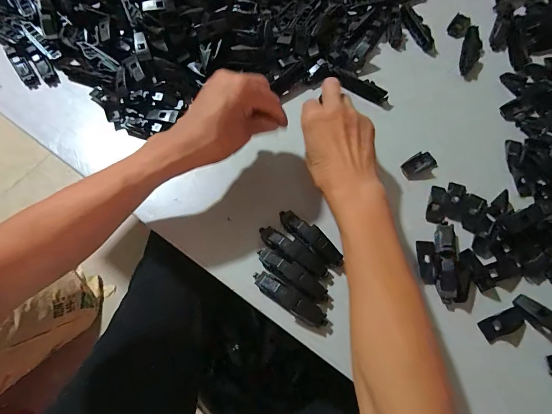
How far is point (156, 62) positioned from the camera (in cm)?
42.7

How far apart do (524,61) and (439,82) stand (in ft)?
0.39

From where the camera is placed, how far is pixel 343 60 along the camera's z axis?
44.4 cm

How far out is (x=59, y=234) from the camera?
11.53 inches

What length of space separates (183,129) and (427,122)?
295 millimetres

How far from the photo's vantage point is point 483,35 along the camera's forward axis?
466 mm

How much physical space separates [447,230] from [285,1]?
38.4 centimetres

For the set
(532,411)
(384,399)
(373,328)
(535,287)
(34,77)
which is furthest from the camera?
(34,77)

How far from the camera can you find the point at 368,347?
253 millimetres

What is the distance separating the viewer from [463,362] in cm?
31.3

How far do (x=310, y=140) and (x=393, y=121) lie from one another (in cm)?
15.1

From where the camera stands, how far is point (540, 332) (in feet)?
1.07

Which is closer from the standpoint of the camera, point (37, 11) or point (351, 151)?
point (351, 151)

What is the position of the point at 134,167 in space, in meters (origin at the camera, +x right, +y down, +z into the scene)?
(-0.125, -0.035, 0.301)

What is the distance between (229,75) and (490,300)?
0.33m

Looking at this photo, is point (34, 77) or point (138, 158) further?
point (34, 77)

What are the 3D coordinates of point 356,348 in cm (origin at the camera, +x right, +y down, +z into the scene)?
(6.1, 10.6, 25.7)

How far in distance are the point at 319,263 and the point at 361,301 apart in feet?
0.25

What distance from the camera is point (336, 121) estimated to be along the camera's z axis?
12.80 inches

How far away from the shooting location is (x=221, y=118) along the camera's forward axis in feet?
0.97

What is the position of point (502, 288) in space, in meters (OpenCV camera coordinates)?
(0.226, 0.081, 0.341)

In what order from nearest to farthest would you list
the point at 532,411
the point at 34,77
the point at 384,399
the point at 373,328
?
the point at 384,399, the point at 373,328, the point at 532,411, the point at 34,77
